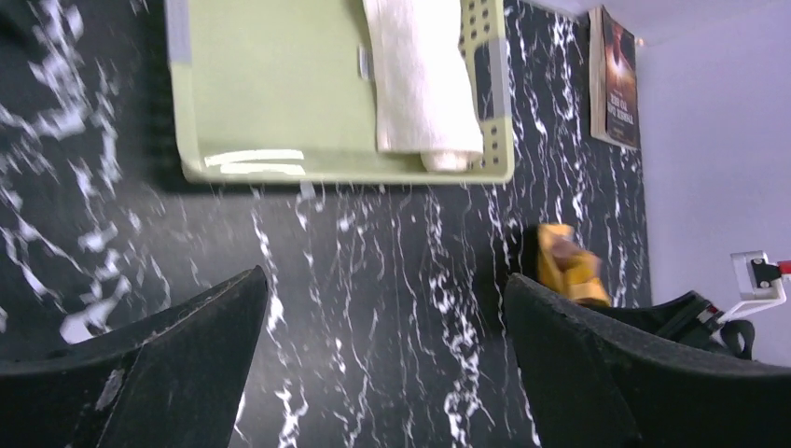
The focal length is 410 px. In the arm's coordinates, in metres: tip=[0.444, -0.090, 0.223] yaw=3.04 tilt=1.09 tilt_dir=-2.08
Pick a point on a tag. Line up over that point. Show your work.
Tag: pixel (364, 55)
Going straight down, the gripper lands at: (227, 268)
Gap right in the picture ≈ 0.116 m
Gap up in the picture ≈ 0.203 m
Picture right, in the arm's axes = (cos(yaw), sin(yaw)) = (cos(3.04), sin(3.04)) = (-0.995, 0.101)
Picture up, in the arm's axes = (-sin(yaw), cos(yaw)) = (-0.101, -0.995)
Move = gap right × picture right + gap up × picture up = 0.116 × (-0.995, 0.101) + 0.203 × (-0.101, -0.995) = (-0.136, -0.190) m
Target = tip + move = (0.444, -0.090) + (-0.136, -0.190) = (0.308, -0.280) m
Length of the move = √((-0.136)² + (-0.190)²) = 0.234 m
Lined up before the move (within 0.02 m)? 0.234 ≥ 0.02, so no
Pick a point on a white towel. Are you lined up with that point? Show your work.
White towel: pixel (426, 121)
Going straight down, the gripper lands at: (227, 268)
Gap right in the picture ≈ 0.152 m
Gap up in the picture ≈ 0.131 m
Picture right, in the arm's axes = (cos(yaw), sin(yaw)) = (cos(3.04), sin(3.04)) = (-0.995, 0.101)
Picture up, in the arm's axes = (-sin(yaw), cos(yaw)) = (-0.101, -0.995)
Move = gap right × picture right + gap up × picture up = 0.152 × (-0.995, 0.101) + 0.131 × (-0.101, -0.995) = (-0.164, -0.115) m
Target = tip + move = (0.444, -0.090) + (-0.164, -0.115) = (0.280, -0.205) m
Length of the move = √((-0.164)² + (-0.115)²) = 0.200 m
Lined up (within 0.02 m)? 0.200 ≥ 0.02, so no
